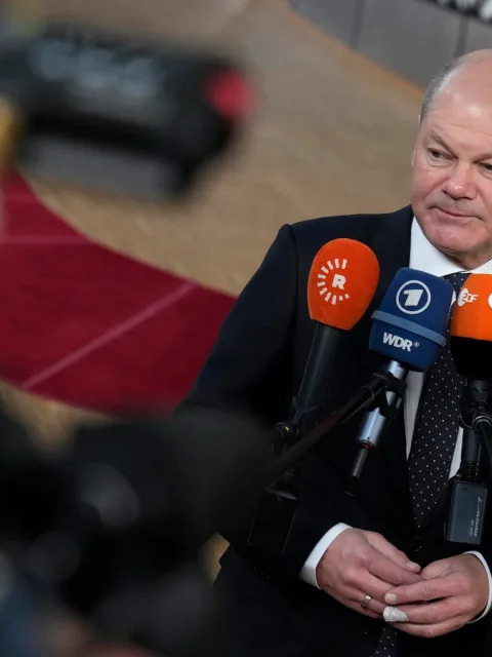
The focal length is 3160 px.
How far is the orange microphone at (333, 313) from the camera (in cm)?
349.5
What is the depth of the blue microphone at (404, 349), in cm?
352.9
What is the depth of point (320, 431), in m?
3.410
